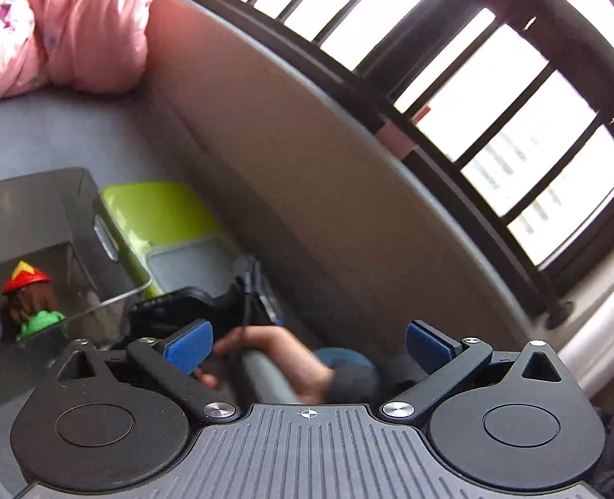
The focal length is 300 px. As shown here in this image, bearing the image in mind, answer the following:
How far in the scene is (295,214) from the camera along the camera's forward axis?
601mm

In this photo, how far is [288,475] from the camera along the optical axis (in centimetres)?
4.4

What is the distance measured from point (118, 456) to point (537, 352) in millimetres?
119

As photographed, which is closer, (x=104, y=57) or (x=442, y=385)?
(x=442, y=385)

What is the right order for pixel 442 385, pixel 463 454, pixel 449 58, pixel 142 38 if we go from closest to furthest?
pixel 463 454 < pixel 442 385 < pixel 449 58 < pixel 142 38

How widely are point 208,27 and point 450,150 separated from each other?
0.646m

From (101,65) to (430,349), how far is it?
87.3 cm

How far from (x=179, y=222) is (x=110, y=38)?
1.654ft

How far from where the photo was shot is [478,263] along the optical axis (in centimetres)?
45.5

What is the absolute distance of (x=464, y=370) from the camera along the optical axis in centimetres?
7.7

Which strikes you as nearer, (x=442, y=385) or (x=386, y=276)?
(x=442, y=385)

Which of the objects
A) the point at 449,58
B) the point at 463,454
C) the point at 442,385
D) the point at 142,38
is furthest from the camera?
the point at 142,38

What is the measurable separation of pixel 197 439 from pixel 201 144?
2.390 ft

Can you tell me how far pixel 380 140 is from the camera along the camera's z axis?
53.5 centimetres

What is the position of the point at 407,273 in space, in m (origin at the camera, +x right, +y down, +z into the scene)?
(0.176, 0.042, 0.519)

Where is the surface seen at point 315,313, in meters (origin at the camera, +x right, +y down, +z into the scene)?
(0.018, 0.130, 0.615)

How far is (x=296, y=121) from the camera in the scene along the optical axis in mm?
556

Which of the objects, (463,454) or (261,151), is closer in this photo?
(463,454)

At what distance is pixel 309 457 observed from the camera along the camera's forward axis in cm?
4.9

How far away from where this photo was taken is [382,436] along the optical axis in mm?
54

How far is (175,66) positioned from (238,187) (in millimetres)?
418

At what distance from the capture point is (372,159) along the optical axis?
0.509 metres

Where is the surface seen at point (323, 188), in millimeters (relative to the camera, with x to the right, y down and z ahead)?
(30, -113, 561)
